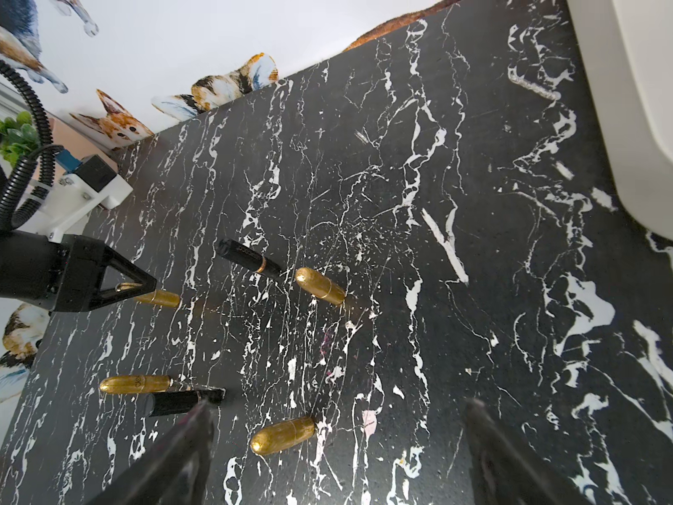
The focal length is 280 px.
(1) What's the forward offset of the cream plastic tray at (648, 175) from the fingertips along the tool axis? Tell me briefly.
Solution: Roughly 108 millimetres ahead of the tips.
(2) Relative to my gripper, is the cream plastic tray at (648, 175) on the left or the right? Tell me briefly.
Solution: The cream plastic tray at (648, 175)? right.
